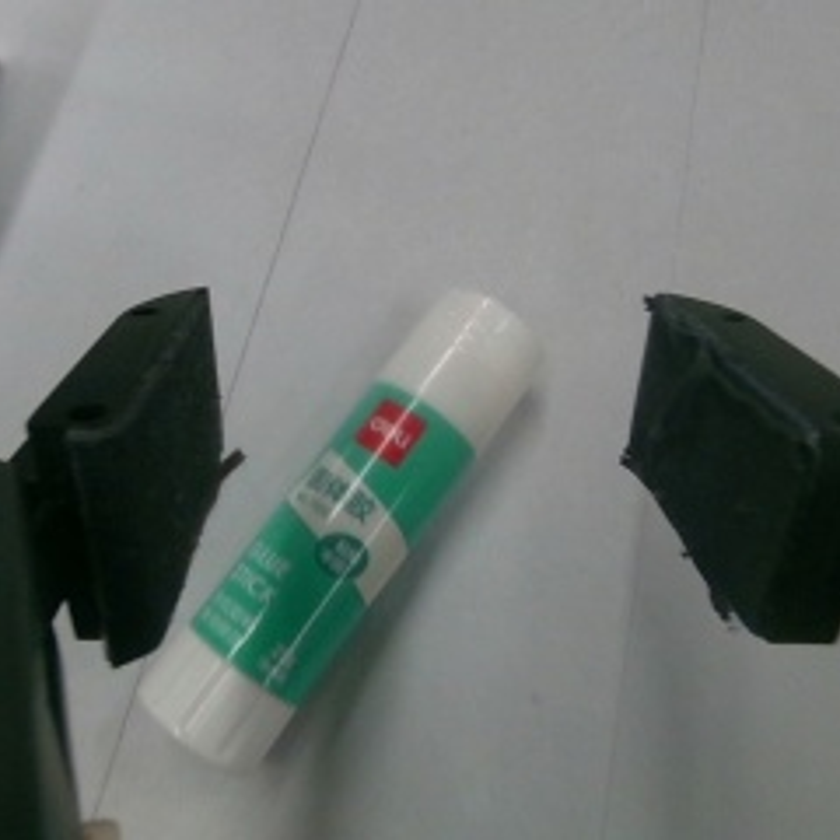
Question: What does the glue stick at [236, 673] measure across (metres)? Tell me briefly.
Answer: Roughly 0.023 m.

